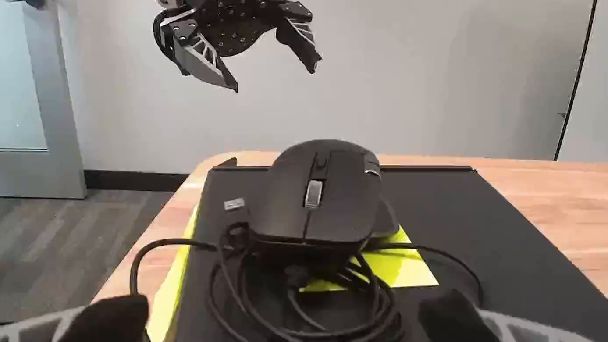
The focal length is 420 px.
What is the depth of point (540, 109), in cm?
200.5
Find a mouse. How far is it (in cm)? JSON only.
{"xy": [320, 204], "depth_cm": 19.2}
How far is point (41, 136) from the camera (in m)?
2.063
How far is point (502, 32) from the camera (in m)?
1.865
